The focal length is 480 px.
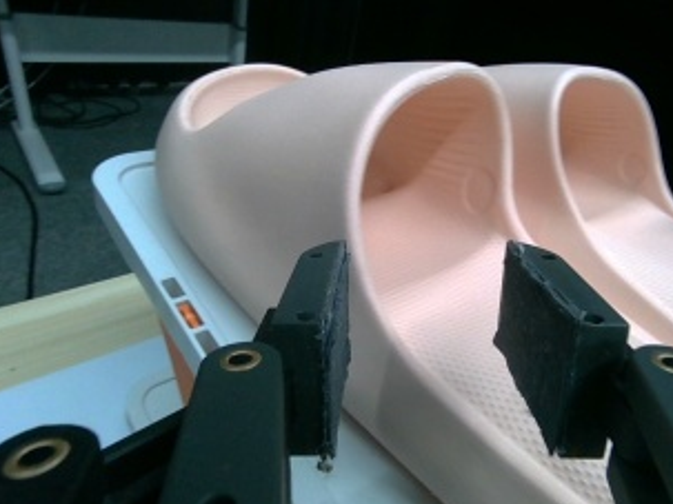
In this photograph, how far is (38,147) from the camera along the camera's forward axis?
163.2 centimetres

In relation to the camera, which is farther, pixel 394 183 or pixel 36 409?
pixel 36 409

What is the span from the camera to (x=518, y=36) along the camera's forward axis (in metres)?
1.378

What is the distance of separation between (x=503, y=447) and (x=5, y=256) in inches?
58.48

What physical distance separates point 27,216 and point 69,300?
1231 millimetres

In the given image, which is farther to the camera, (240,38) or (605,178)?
(240,38)

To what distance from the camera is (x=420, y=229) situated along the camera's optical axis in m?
0.183

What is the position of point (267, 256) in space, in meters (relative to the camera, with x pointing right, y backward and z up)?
(-0.020, -0.147, -0.001)

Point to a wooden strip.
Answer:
(25, 338)

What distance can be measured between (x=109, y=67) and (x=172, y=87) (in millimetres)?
256

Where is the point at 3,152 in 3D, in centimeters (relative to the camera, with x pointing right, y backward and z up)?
(-105.5, -163.8, 31.9)

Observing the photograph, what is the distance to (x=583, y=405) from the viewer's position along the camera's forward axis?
7.0cm

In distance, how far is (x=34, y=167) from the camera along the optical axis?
61.06 inches

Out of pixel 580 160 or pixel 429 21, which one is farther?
pixel 429 21

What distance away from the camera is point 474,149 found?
0.575 feet

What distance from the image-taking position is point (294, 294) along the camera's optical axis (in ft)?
0.258

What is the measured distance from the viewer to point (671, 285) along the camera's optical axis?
0.169m

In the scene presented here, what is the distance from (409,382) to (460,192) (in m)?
0.090
